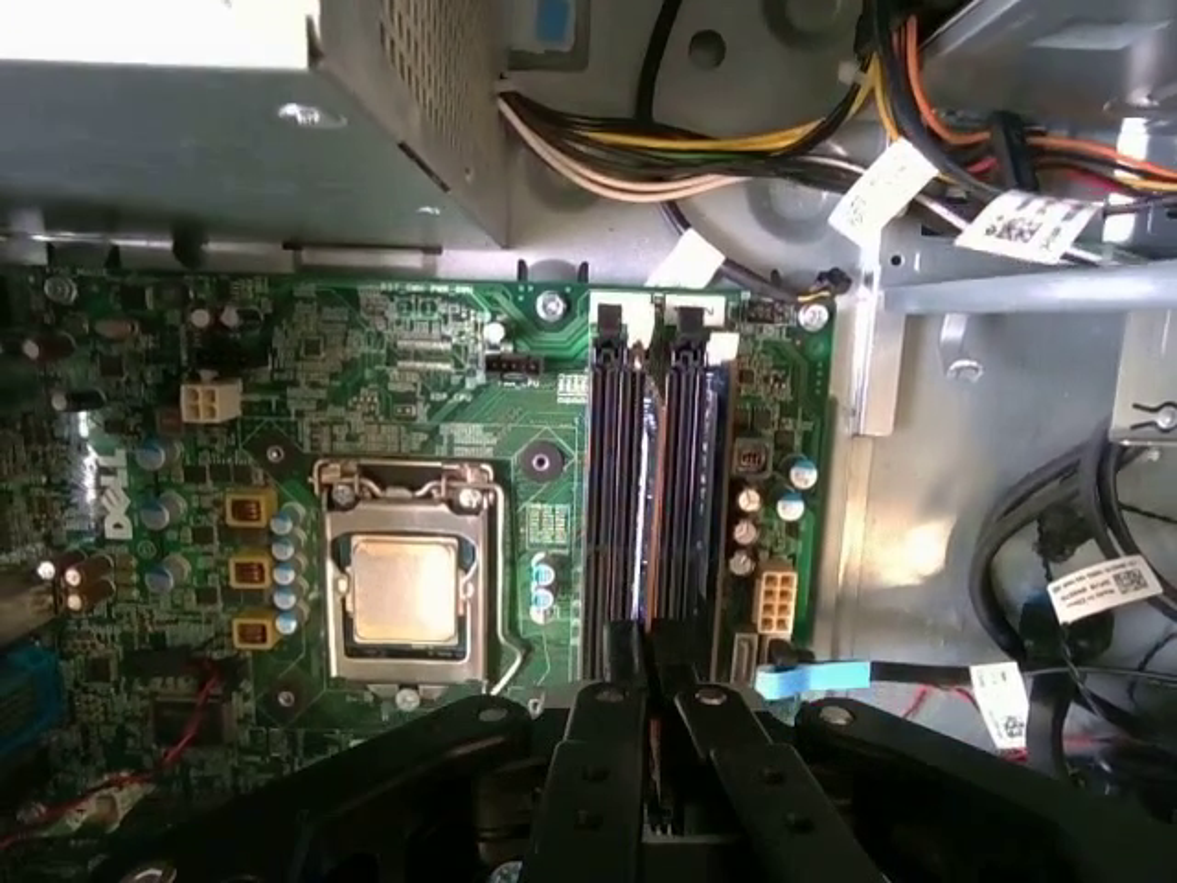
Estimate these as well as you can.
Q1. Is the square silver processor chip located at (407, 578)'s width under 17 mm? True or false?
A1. false

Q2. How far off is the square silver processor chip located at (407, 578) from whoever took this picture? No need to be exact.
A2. 21 cm

